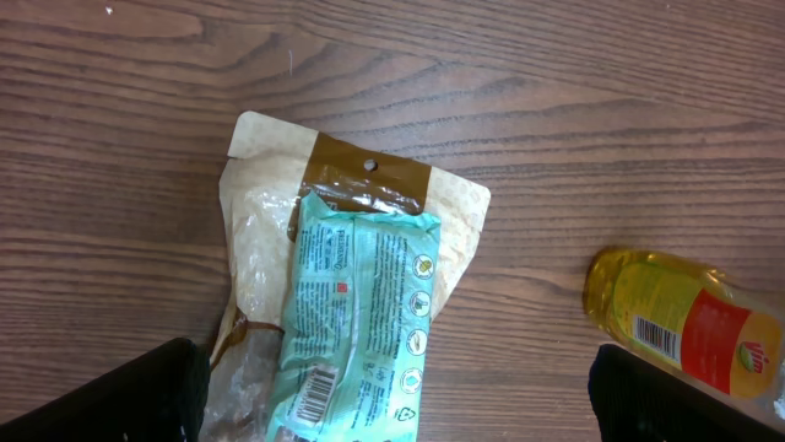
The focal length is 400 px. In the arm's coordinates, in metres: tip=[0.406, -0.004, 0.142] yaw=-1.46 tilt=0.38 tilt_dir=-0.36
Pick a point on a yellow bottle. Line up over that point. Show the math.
Yellow bottle: at (664, 302)
Spot straight below the gripper: (354, 263)
Error right in the picture ≈ 0.173 m
Error up in the picture ≈ -0.026 m
Picture right, in the arm's axes = (cos(yaw), sin(yaw)) = (cos(-1.46), sin(-1.46)) = (0.111, -0.994)
Picture up, in the arm's axes = (-sin(yaw), cos(yaw)) = (0.994, 0.111)
Move = error right × picture right + error up × picture up = 0.173 × (0.111, -0.994) + (-0.026) × (0.994, 0.111) = (-0.007, -0.175) m
Target = tip + move = (0.406, -0.004) + (-0.007, -0.175) = (0.399, -0.179) m
Length of the move = √((-0.007)² + (-0.175)²) = 0.175 m
Already lined up (within 0.02 m)? 0.175 ≥ 0.02, so no
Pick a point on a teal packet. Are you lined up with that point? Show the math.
Teal packet: at (347, 388)
Spot straight below the gripper: (354, 263)
Error right in the picture ≈ -0.004 m
Error up in the picture ≈ -0.062 m
Picture right, in the arm's axes = (cos(yaw), sin(yaw)) = (cos(-1.46), sin(-1.46)) = (0.111, -0.994)
Picture up, in the arm's axes = (-sin(yaw), cos(yaw)) = (0.994, 0.111)
Move = error right × picture right + error up × picture up = -0.004 × (0.111, -0.994) + (-0.062) × (0.994, 0.111) = (-0.062, -0.003) m
Target = tip + move = (0.406, -0.004) + (-0.062, -0.003) = (0.344, -0.007) m
Length of the move = √((-0.062)² + (-0.003)²) = 0.062 m
Lined up (within 0.02 m)? 0.062 ≥ 0.02, so no
